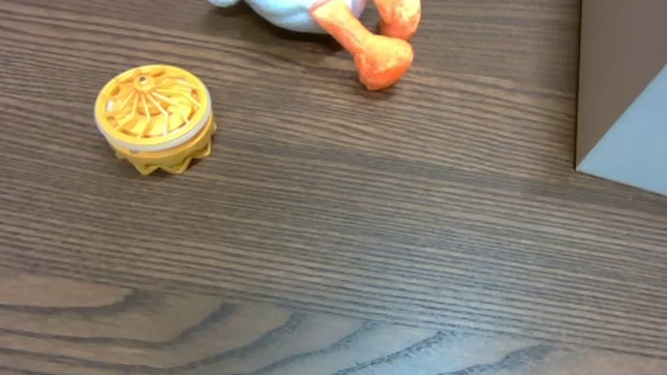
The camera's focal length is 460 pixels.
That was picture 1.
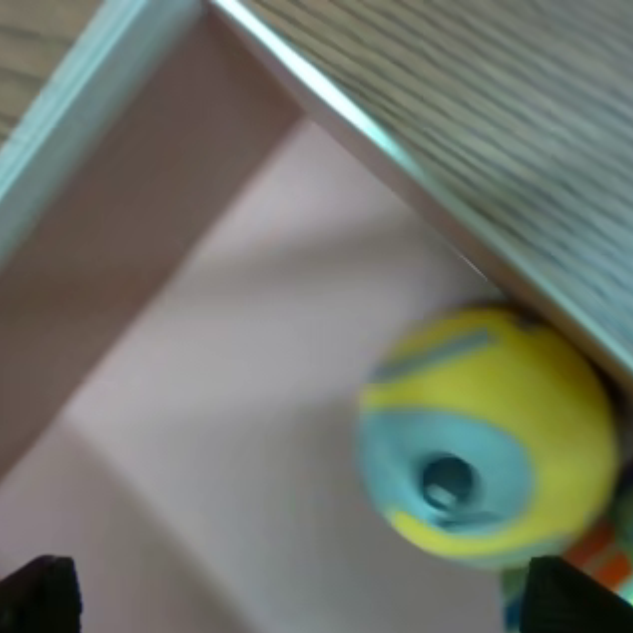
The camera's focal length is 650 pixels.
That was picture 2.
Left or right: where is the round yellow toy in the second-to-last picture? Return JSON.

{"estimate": "left"}

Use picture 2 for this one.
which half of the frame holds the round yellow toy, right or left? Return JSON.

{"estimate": "right"}

